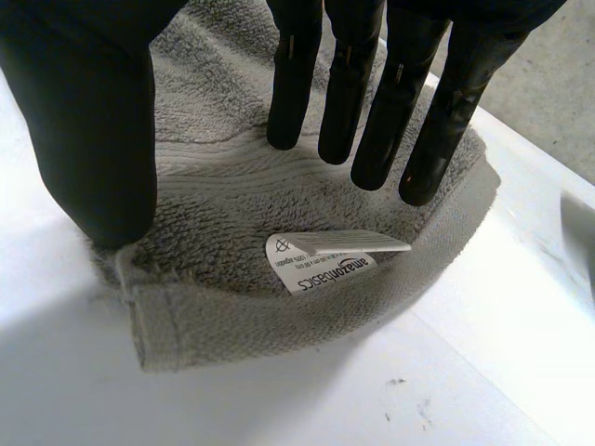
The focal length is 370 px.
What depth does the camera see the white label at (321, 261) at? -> about 13.0 centimeters
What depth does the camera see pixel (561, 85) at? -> about 51.8 centimeters
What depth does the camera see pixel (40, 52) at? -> about 5.6 centimeters
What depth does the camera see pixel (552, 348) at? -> about 16.9 centimeters
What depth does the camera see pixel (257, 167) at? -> about 15.0 centimeters
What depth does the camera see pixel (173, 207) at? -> about 12.0 centimeters
